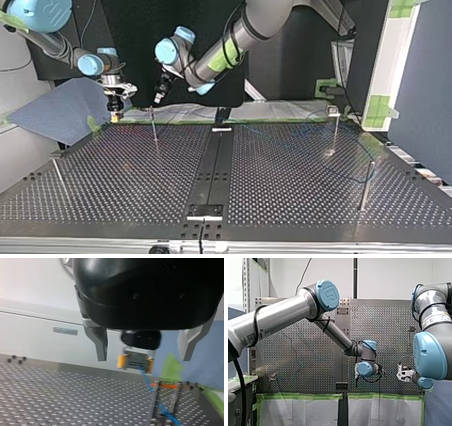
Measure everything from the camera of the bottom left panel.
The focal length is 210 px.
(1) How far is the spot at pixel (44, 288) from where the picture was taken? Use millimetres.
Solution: ~1283mm
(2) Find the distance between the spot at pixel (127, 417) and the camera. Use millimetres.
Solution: ~434mm
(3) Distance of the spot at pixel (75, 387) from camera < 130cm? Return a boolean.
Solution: True
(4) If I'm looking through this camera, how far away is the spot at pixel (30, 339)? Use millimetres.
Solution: ~1102mm
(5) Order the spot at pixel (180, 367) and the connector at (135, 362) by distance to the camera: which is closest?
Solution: The connector at (135, 362)
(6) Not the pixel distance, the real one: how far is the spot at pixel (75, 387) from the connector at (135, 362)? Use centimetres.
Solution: ~20.9cm
